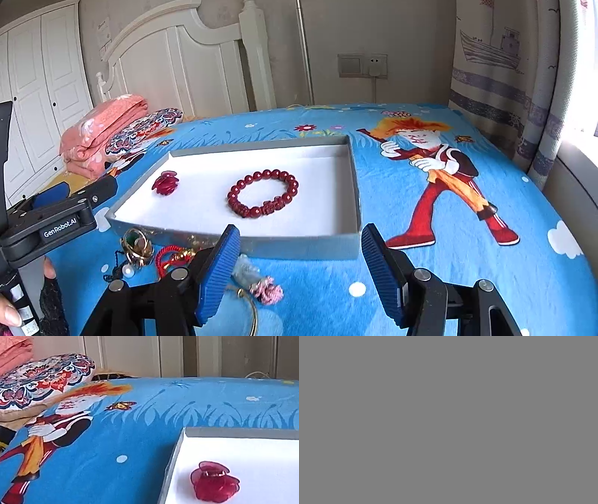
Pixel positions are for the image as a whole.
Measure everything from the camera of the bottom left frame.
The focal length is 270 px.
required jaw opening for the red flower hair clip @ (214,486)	0.041 meters.
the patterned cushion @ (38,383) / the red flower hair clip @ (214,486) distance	0.589 meters.
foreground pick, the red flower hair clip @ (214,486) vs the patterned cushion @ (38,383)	The red flower hair clip.
